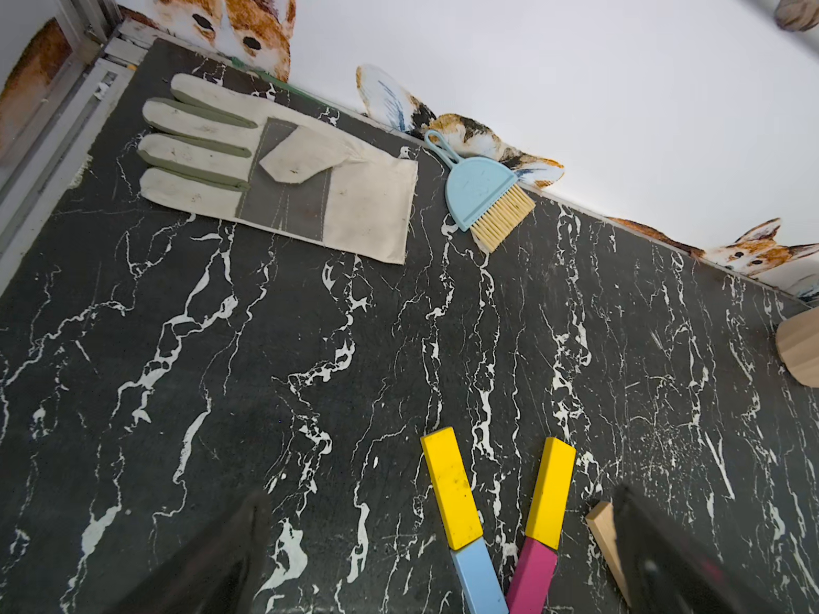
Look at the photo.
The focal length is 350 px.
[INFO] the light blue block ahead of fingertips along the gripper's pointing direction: 10.0 cm
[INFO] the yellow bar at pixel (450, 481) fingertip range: 23.5 cm
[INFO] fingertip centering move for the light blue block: right by 3.1 cm, down by 24.0 cm
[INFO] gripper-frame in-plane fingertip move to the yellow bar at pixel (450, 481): right by 0.5 cm, down by 18.1 cm
